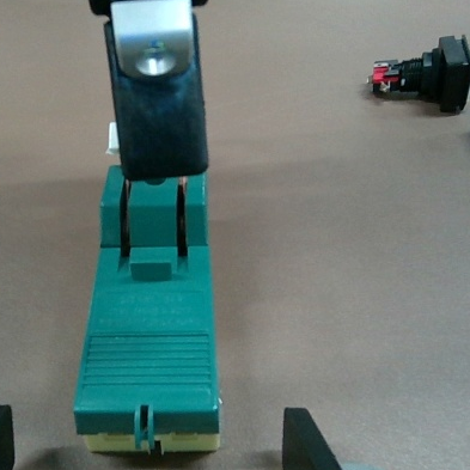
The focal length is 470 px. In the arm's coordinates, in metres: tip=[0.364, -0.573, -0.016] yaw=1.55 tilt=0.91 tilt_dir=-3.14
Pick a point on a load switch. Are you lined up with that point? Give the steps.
Load switch: pixel (150, 325)
Where the gripper would land if it went straight down: (148, 433)
Gap right in the picture: about 0.003 m
Gap up in the picture: about 0.021 m
Picture right, in the arm's axes = (cos(yaw), sin(yaw)) = (cos(1.55), sin(1.55)) = (0.021, 1.000)
Picture up, in the arm's axes = (-sin(yaw), cos(yaw)) = (-1.000, 0.021)
Move = gap right * picture right + gap up * picture up = 0.003 * (0.021, 1.000) + 0.021 * (-1.000, 0.021) = (-0.021, 0.003) m
Goal = tip + move = (0.364, -0.573) + (-0.021, 0.003) = (0.343, -0.570) m
Distance to move = sqrt((-0.021)^2 + 0.003^2) = 0.021 m
Lined up (within 0.02 m)? 0.021 >= 0.02, so no
